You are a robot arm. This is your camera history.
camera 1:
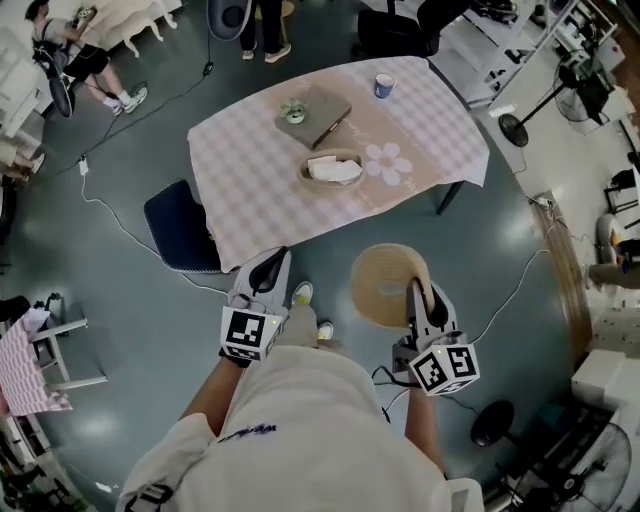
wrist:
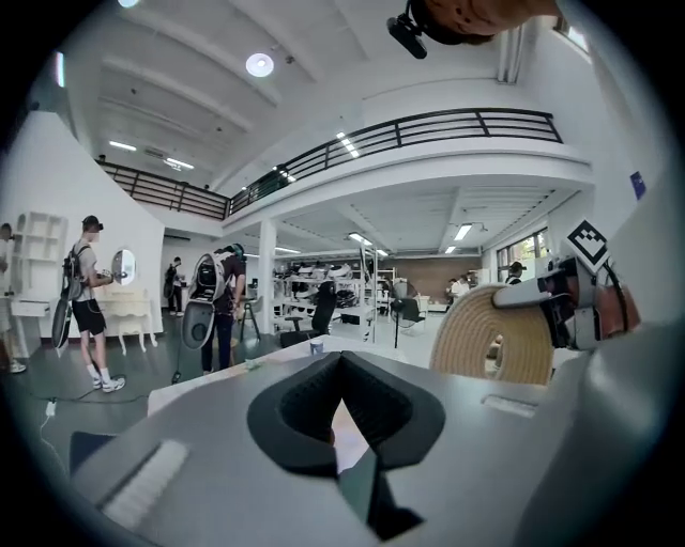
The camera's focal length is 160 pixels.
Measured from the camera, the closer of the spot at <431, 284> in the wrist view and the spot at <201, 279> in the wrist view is the spot at <201, 279> in the wrist view.
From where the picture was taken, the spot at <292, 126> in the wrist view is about 10.6 feet away.
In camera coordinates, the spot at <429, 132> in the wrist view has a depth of 5.6 feet.
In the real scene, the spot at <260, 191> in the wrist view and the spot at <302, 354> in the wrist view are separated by 13.5 feet, point to point.
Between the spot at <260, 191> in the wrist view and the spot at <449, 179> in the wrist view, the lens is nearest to the spot at <449, 179> in the wrist view.
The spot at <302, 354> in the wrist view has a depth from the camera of 2.9 feet.
